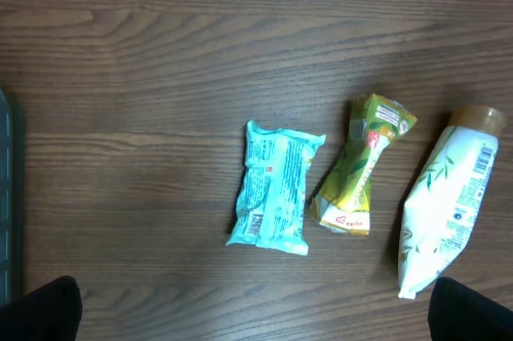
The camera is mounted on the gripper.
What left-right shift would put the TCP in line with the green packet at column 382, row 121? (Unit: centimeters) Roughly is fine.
Right by 12 centimeters
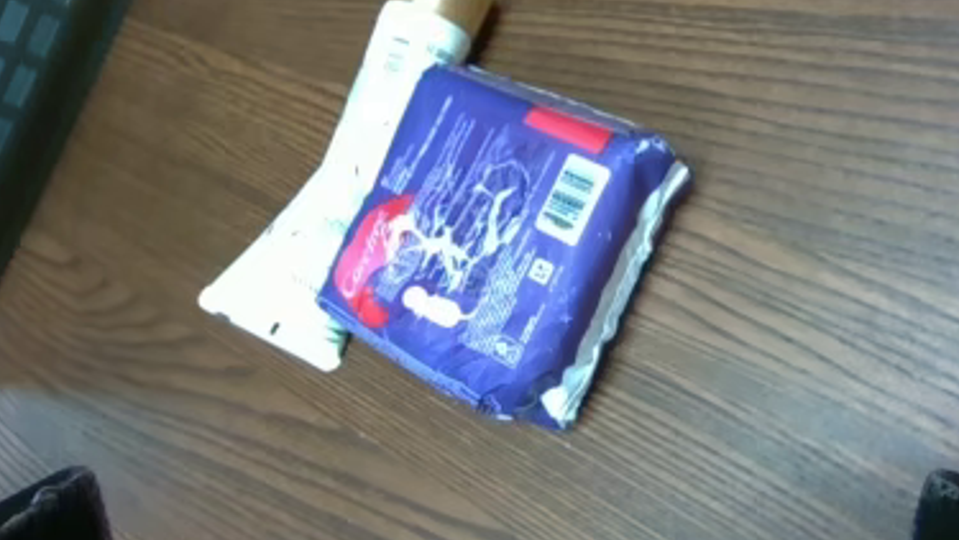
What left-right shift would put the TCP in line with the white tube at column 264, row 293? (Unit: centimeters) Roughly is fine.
Left by 12 centimeters
